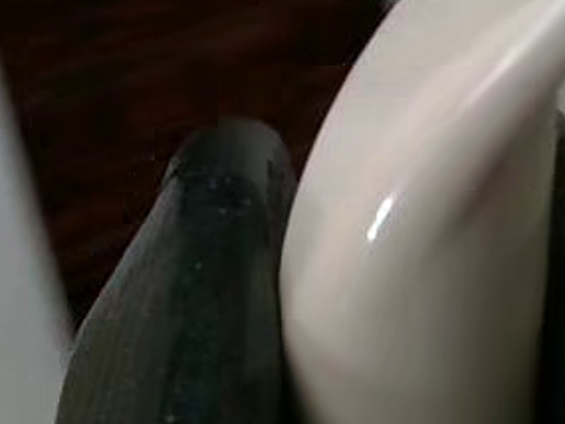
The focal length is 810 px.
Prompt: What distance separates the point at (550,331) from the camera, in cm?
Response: ~5.9 centimetres

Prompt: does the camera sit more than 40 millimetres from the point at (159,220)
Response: yes

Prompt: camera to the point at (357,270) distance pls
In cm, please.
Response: ~5.5 centimetres

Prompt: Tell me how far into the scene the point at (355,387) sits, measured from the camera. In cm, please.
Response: ~5.8 centimetres

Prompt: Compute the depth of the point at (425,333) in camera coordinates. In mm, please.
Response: ~56 millimetres

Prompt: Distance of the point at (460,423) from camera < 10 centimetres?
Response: yes

